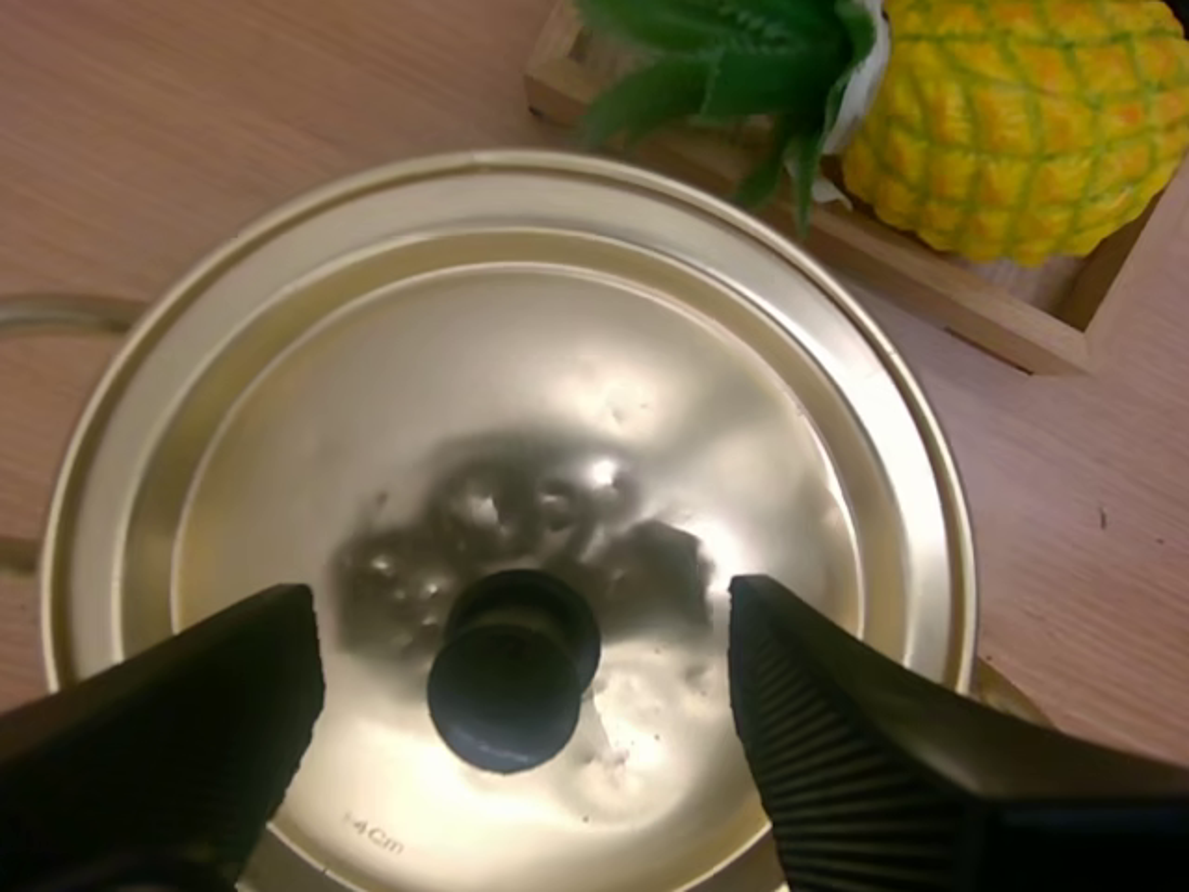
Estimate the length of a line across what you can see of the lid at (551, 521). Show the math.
Real size ≈ 16.5 cm
Edge pixels: (52, 521), (966, 521)
Size in the image = 966 - 52 = 914 px
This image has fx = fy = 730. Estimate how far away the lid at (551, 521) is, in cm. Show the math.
Distance = focal length · real size / size in the image = 730 · 16.5 / 914 = 13.2 cm
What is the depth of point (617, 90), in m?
0.14
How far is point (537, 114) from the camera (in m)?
0.19
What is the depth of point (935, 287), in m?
0.18
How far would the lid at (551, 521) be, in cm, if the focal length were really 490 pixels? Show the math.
Distance = focal length · real size / size in the image = 490 · 16.5 / 914 = 8.8 cm
